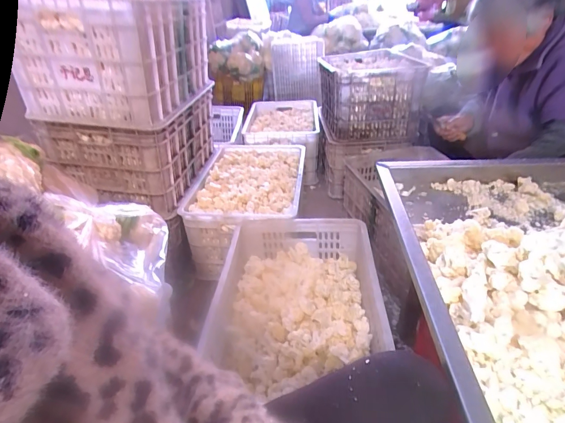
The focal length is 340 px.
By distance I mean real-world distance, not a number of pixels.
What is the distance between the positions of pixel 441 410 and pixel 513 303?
0.770 ft

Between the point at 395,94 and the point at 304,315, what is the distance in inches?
35.45

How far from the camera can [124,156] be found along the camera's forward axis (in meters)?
0.921

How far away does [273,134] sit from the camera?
161.0 centimetres

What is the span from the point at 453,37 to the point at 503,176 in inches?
75.96

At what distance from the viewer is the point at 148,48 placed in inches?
31.26

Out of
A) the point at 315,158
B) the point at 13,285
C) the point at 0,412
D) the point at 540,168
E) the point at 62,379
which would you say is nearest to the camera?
the point at 0,412

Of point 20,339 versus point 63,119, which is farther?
point 63,119

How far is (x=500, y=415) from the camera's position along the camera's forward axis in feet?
1.240

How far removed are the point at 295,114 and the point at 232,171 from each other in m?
0.738

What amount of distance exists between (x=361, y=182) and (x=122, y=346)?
3.477 feet

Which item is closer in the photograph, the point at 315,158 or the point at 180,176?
the point at 180,176

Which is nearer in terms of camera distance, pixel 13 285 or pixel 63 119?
pixel 13 285

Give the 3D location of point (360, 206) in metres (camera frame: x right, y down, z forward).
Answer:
(0.278, -0.017, 1.206)

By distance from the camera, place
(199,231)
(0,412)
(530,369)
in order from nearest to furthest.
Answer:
(0,412), (530,369), (199,231)

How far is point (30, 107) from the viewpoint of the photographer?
86.4 centimetres

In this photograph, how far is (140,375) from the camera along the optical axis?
17.9 centimetres

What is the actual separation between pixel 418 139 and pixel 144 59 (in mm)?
1100

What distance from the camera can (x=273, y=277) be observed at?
910 millimetres

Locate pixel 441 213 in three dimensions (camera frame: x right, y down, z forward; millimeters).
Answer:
(349, 4, 745)

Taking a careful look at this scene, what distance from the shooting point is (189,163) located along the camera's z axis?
1.126 m

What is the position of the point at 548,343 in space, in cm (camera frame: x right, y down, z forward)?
(32.6, 16.2, 41.6)

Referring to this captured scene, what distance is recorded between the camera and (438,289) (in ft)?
1.593
